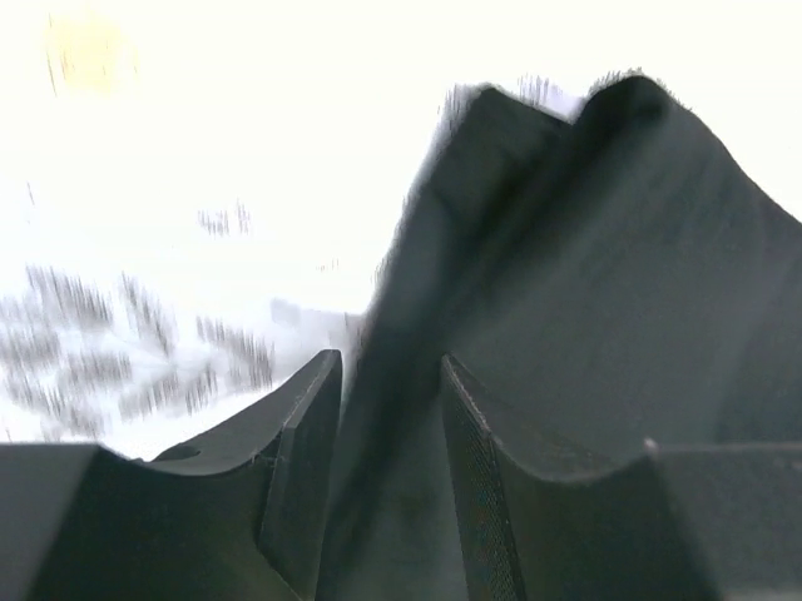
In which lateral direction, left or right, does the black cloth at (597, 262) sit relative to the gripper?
Aligning the TCP with the black cloth at (597, 262) requires a shift to the right.

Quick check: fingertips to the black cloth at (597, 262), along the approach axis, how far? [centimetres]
Only counting the approach direction, the black cloth at (597, 262) is forward of the fingertip plane by 4.8 centimetres.

